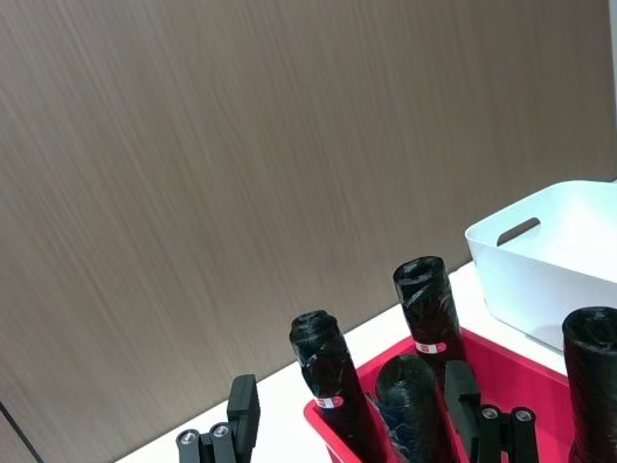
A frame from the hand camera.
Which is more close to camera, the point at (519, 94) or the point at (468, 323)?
The point at (468, 323) is nearer the lens.
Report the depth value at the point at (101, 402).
Roughly 53 cm.
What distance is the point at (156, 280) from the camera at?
53 cm, roughly.
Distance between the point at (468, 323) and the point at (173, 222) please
Best guess: 38 cm.
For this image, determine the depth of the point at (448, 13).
Roughly 62 cm from the viewpoint.
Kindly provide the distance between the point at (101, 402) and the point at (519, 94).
It's about 71 cm.
